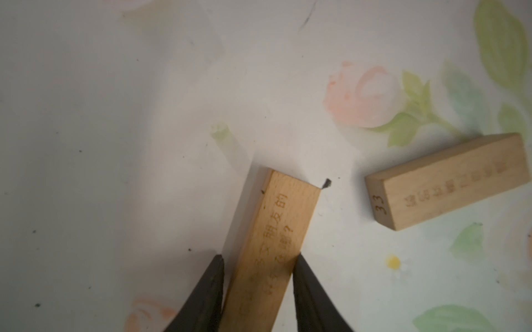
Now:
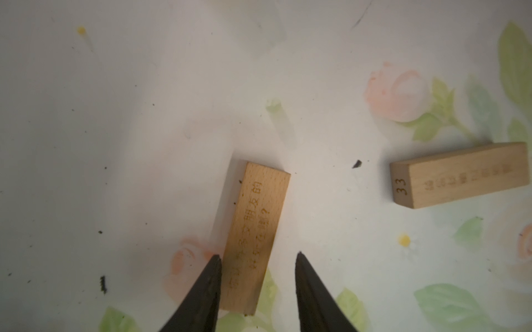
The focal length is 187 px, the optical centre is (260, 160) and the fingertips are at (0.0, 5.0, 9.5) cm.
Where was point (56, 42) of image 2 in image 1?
out of view
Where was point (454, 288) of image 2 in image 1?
[459, 308]
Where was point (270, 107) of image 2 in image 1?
[216, 134]
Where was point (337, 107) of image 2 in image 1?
[295, 121]
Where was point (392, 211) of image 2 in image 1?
[374, 231]
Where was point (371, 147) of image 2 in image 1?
[340, 161]
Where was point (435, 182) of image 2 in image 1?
[418, 195]
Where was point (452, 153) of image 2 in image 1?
[435, 156]
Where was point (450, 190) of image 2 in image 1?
[436, 202]
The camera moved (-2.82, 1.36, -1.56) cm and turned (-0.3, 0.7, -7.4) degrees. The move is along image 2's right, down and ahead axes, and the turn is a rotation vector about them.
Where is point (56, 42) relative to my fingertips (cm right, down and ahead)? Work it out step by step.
Same point in image 1: out of view, so can't triangulate
Estimated depth ≈ 10.3 cm
Right of the camera ≈ -11.3 cm
Down from the camera ≈ -6.2 cm
Offset = (right, down, depth) - fingertips = (-11.3, -6.2, 10.3) - (0.0, 5.0, 9.5) = (-11.3, -11.2, 0.8) cm
If I closed now, would that point be between the fingertips? no
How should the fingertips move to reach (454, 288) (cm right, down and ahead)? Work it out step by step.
Same point in image 1: (459, 308)
Lens distortion: small
Corrected for the turn = (459, 308) rotated by (0.3, -0.7, 7.4) degrees = (433, 328)
Parallax in y = 328 - 288 = 40 px
Pixels from centre = 328 - 160 = 168 px
Depth = (focal length · move down - pixels from centre · move ahead) / parallax = (187 · 1.36 - 168 · (-1.56)) / 40 = (254.32 - (-262.08)) / 40 = 516.4 / 40 = 12.9 cm
Right of the camera ≈ 13.5 cm
Down from the camera ≈ 8.3 cm
Offset = (right, down, depth) - fingertips = (13.5, 8.3, 12.9) - (0.0, 5.0, 9.5) = (13.5, 3.3, 3.4) cm
If I closed now, would that point be between the fingertips? no
